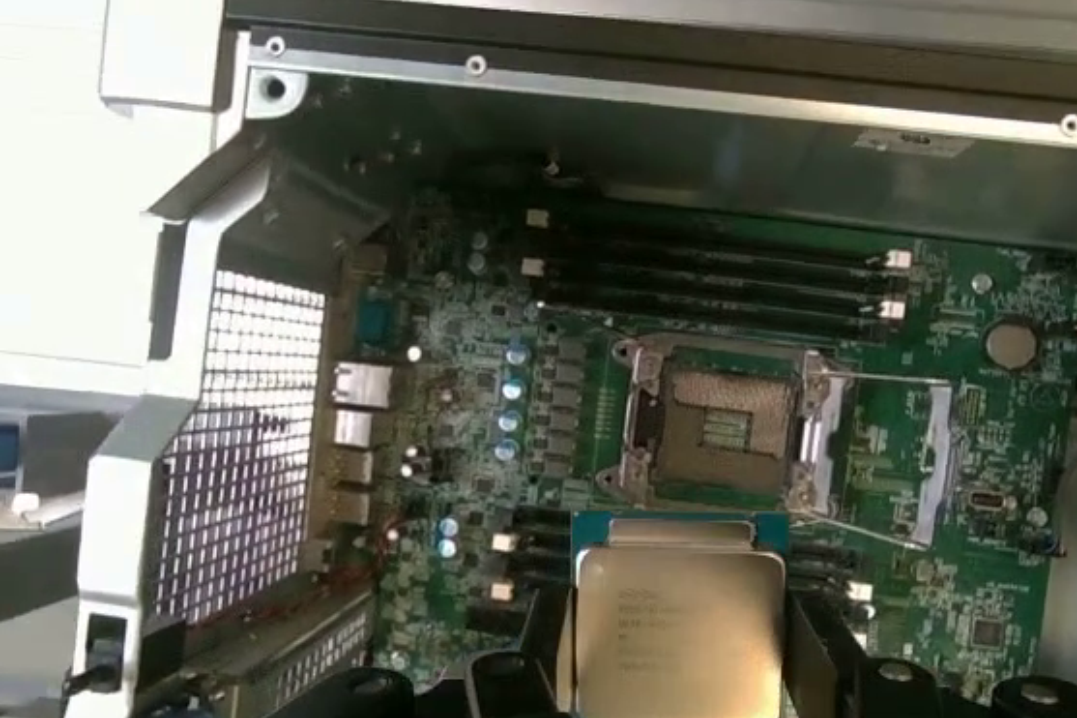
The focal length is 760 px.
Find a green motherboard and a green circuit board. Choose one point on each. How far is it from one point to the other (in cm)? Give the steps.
Green motherboard: pixel (948, 359), depth ≈ 32.5 cm
Green circuit board: pixel (956, 600), depth ≈ 32.6 cm
Difference across the image ≈ 10.4 cm
Depth difference = 32.6 - 32.5 = 0.1 cm
Distance = √(difference across the image² + depth difference²) = √(10.4² + 0.1²) = 10.4 cm
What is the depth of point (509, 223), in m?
0.33
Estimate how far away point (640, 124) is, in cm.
23.4
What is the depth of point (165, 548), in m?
0.21
